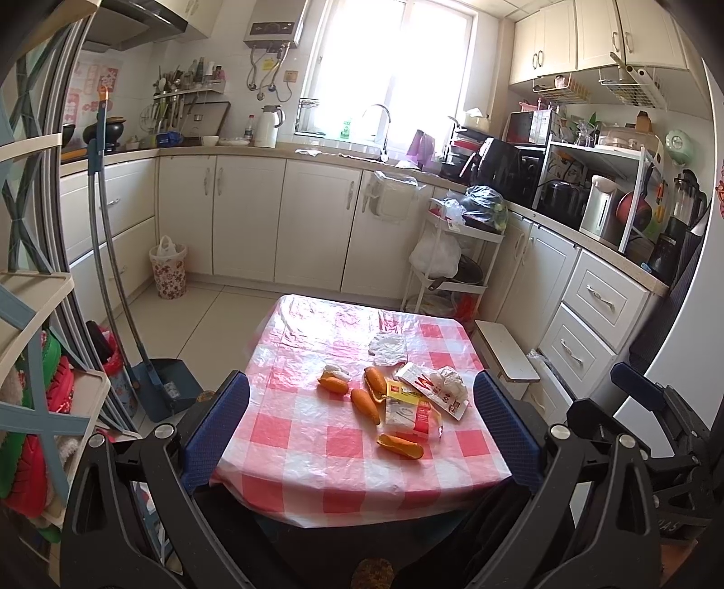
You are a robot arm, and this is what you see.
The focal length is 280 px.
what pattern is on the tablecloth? It has a red and white checked pattern.
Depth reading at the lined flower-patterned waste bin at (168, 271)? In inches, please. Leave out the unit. 47.0
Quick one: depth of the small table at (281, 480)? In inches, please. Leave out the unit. 11.7
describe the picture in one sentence A wide-angle view of a home kitchen with white cabinets and a bright window, with two dark gripper arms in front of a covered table holding orange, elongated items, packets and crumpled tissue.
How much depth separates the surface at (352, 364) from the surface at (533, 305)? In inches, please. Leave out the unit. 18.4
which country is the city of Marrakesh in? Morocco
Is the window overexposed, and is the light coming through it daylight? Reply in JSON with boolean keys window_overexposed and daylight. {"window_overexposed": true, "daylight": true}
